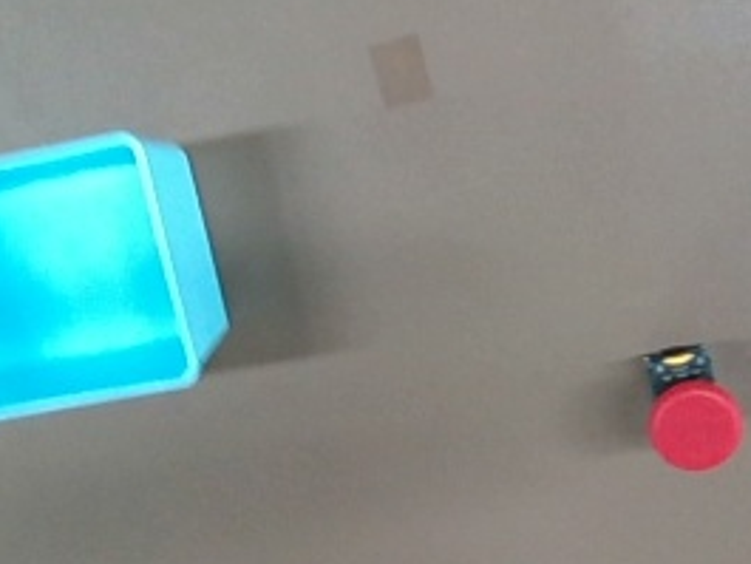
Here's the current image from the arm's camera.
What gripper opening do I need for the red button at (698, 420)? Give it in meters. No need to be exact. 0.04 meters
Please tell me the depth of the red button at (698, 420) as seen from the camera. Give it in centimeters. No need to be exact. 47 centimeters
